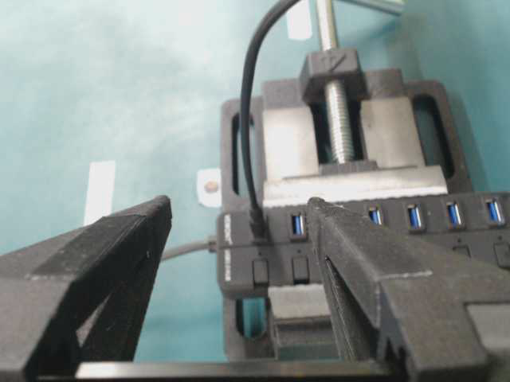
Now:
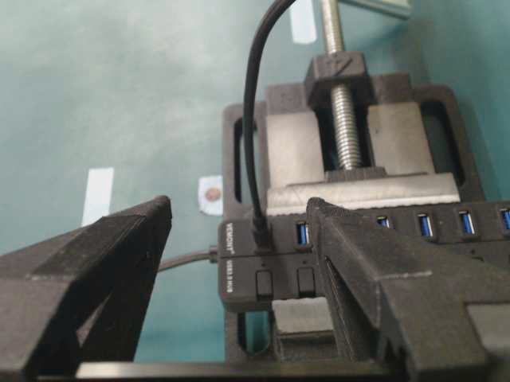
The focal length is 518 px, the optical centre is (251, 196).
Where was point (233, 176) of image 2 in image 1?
[230, 169]
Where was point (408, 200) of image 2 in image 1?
[398, 192]
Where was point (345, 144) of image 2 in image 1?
[339, 138]
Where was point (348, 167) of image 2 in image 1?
[341, 160]
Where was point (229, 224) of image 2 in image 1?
[227, 216]
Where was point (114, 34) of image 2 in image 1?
[114, 31]
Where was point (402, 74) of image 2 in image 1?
[394, 70]
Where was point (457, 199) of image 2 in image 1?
[445, 191]
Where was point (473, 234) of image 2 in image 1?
[460, 224]
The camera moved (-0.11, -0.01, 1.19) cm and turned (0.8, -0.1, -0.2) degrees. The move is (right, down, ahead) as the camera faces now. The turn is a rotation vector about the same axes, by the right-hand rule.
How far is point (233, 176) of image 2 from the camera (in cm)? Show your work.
Match in image 1: (230, 169)
Lens distortion: small
With the camera's turn undone = (230, 169) rotated by (-0.8, 0.1, 0.2) degrees = (231, 176)
Disparity in x = 231 - 233 = -2 px, too small to triangulate
Depth ≈ 34.0 cm
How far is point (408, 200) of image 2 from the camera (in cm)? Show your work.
Match in image 1: (398, 192)
Lens distortion: small
With the camera's turn undone = (398, 192) rotated by (-0.8, 0.1, 0.2) degrees = (399, 200)
Disparity in x = 399 - 408 = -9 px, too small to triangulate
Depth ≈ 26.9 cm
